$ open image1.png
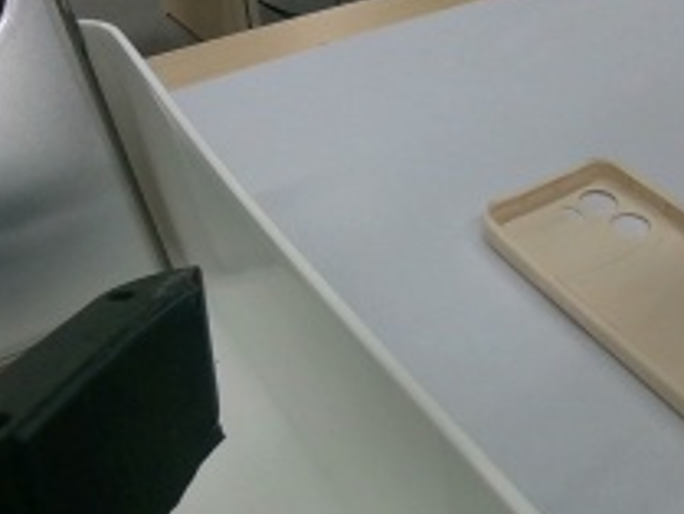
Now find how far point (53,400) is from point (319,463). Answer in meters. 0.164m.
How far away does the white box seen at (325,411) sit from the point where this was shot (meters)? 0.196m.
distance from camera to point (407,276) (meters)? 0.302m.
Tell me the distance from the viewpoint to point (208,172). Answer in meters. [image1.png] 0.205m.
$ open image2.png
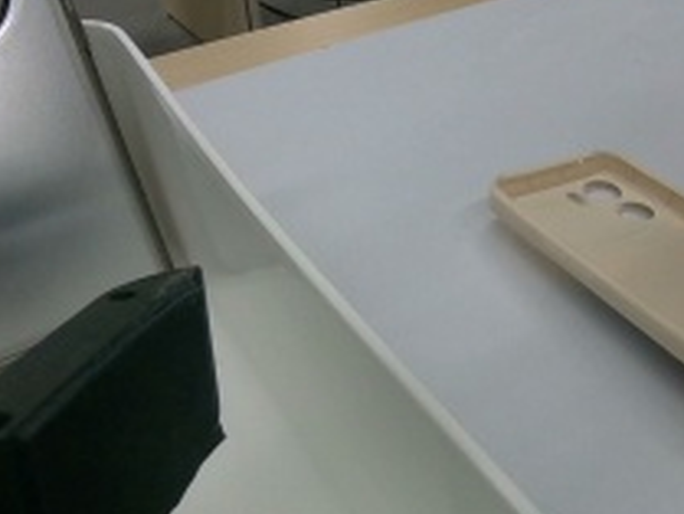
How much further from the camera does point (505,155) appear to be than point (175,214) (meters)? 0.083m.
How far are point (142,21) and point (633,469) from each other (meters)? 2.208m.
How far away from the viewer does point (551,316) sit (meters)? 0.277m.
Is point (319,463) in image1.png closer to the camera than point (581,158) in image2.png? Yes.
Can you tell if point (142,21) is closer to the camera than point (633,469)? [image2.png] No.
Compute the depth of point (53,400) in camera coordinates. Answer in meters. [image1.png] 0.071m.
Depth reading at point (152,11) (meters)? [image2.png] 2.246m.
